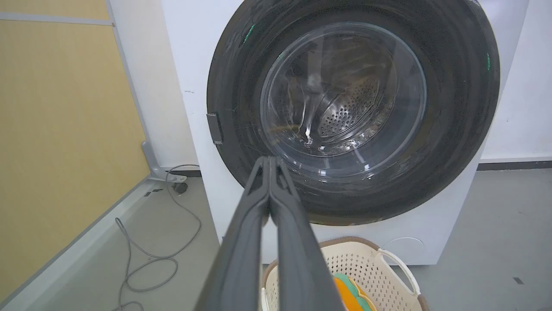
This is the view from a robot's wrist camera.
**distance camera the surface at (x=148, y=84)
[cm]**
Roughly 93.1 centimeters from the viewpoint.

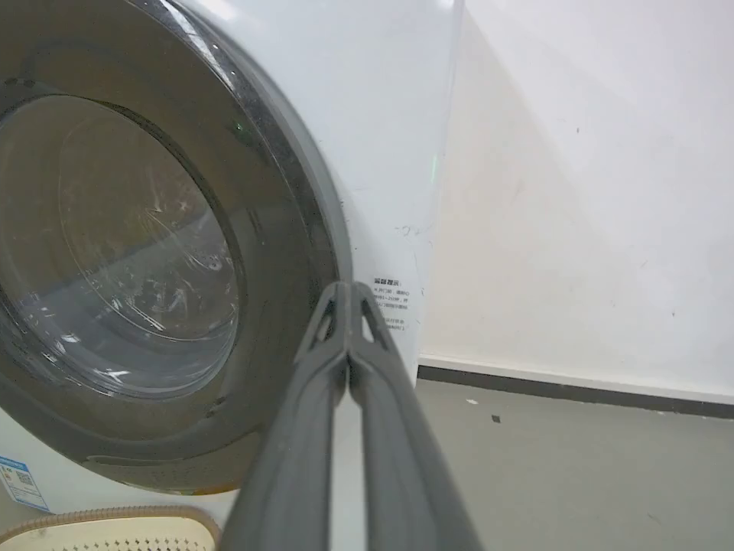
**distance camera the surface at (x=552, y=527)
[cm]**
Roughly 63.1 centimeters from the viewpoint.

